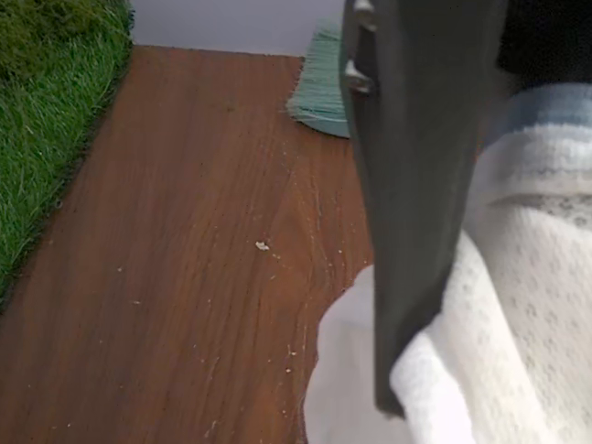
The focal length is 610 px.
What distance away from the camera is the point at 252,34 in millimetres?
659

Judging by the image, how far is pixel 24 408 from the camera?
16.49 inches

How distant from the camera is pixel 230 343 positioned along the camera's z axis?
0.430 m

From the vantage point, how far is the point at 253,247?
486 millimetres

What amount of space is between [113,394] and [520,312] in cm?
37.0

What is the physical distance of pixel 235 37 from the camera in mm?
664

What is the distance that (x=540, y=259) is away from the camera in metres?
0.087

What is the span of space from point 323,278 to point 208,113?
7.83 inches

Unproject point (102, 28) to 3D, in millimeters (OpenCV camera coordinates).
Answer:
(-141, -138, 640)

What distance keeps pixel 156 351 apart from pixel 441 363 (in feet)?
1.227

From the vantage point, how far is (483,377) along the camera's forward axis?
0.078 m

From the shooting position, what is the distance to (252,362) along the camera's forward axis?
1.369ft

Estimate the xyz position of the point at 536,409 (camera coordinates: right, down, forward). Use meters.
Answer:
(0.031, 0.023, 0.075)

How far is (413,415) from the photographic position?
7.8cm

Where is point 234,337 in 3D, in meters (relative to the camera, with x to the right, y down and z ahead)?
(-0.037, 0.073, 0.433)

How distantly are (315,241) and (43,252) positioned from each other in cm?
17.8

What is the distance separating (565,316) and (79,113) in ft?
1.762
